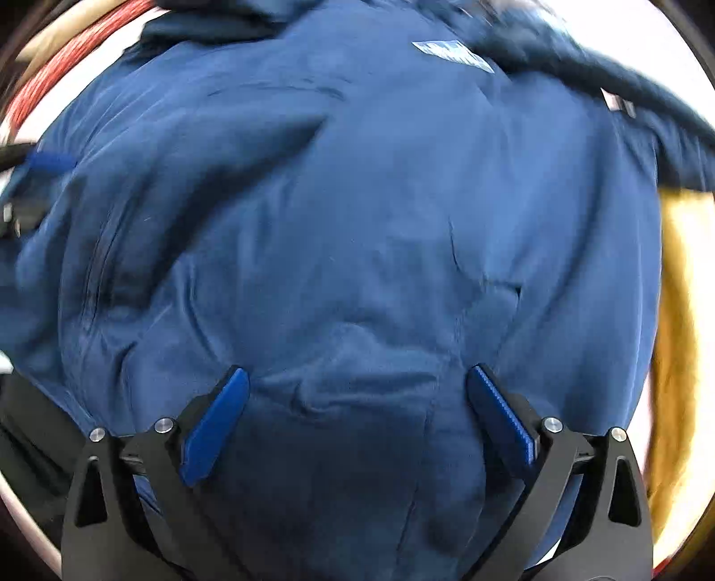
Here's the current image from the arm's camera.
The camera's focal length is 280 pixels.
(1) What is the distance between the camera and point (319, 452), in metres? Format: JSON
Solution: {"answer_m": 0.097}
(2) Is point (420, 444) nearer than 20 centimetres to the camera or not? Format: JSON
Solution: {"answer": true}
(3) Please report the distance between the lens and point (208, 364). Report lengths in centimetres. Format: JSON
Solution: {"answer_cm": 10.7}
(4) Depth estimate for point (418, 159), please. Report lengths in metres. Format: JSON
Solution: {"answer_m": 0.122}
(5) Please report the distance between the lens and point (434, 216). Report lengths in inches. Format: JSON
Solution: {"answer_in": 4.6}
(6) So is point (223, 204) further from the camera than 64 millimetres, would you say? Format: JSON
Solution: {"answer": true}
